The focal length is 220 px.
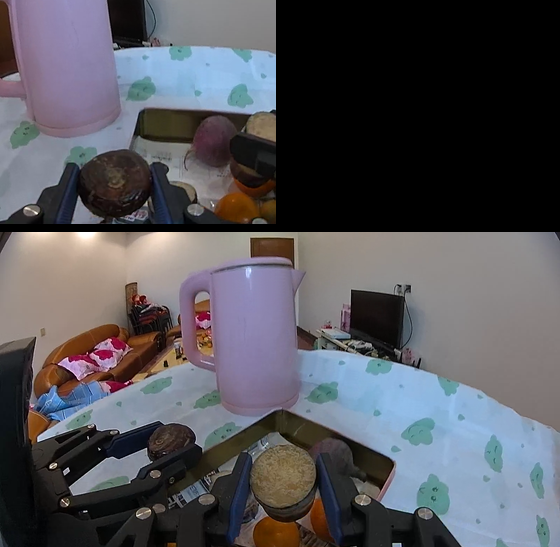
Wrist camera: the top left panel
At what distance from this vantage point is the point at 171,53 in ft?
1.330

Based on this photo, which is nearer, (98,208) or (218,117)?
(98,208)

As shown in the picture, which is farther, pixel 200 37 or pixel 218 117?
pixel 200 37

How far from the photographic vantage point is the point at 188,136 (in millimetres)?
250

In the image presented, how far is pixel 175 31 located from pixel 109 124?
60.14 inches

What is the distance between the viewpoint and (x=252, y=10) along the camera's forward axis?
1.168 metres

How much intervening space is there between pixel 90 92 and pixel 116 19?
5.804 ft

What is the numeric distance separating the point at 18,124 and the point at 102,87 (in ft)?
0.487

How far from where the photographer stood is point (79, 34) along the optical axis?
9.27 inches

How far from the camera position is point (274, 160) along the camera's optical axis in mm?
90

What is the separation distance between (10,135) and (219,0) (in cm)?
149.3

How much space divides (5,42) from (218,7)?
3.691 metres

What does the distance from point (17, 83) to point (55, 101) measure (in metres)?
0.061

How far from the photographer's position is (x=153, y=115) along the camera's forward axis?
0.240m

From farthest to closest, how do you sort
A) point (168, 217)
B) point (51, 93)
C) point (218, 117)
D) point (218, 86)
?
point (218, 86) → point (51, 93) → point (218, 117) → point (168, 217)

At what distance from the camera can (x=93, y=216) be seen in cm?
17.4

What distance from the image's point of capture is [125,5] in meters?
1.700

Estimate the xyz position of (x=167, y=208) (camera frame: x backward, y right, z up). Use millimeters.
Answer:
(-82, 12, -38)

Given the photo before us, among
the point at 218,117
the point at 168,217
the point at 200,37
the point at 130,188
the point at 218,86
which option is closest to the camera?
the point at 168,217

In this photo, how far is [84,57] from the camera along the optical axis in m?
0.250

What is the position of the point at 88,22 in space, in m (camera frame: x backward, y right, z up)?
(-0.238, -0.056, 0.105)

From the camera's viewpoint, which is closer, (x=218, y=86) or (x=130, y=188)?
(x=130, y=188)

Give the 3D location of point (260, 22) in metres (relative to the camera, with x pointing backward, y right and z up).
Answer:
(-1.170, 0.796, 0.564)
